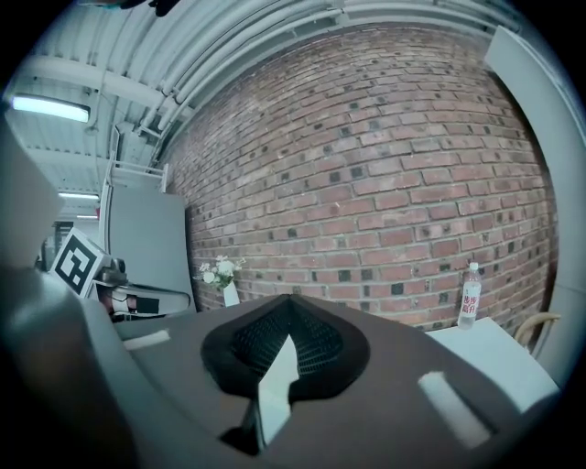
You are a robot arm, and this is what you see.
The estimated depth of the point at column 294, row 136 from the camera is 0.541 meters.
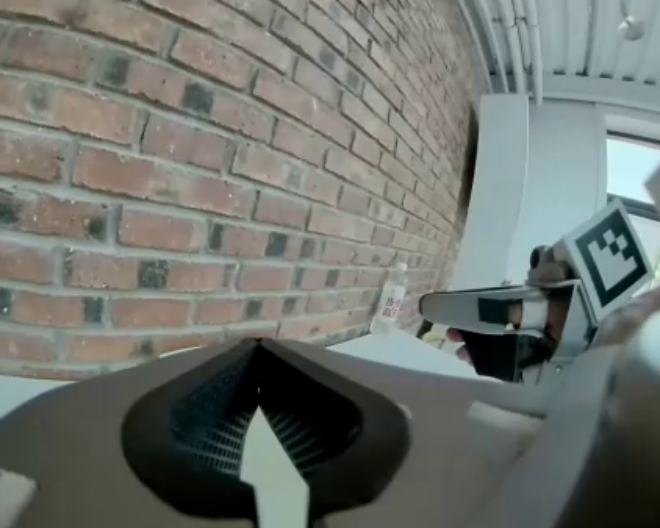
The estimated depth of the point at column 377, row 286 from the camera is 0.733 meters.
